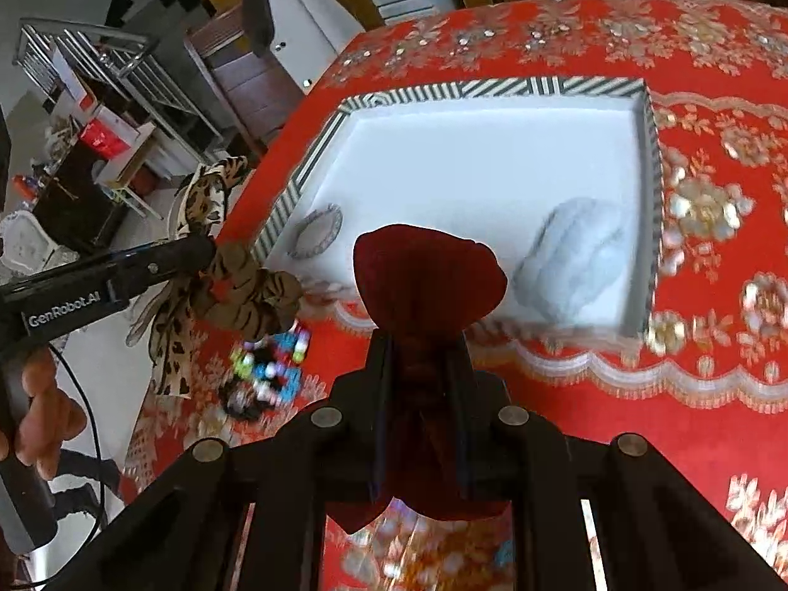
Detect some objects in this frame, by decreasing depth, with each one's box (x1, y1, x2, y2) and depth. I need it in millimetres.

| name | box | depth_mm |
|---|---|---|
| wooden chair | [184, 7, 304, 158] | 979 |
| white tray | [254, 77, 663, 336] | 333 |
| light blue fluffy scrunchie | [513, 197, 634, 326] | 211 |
| leopard print scarf | [127, 158, 302, 396] | 194 |

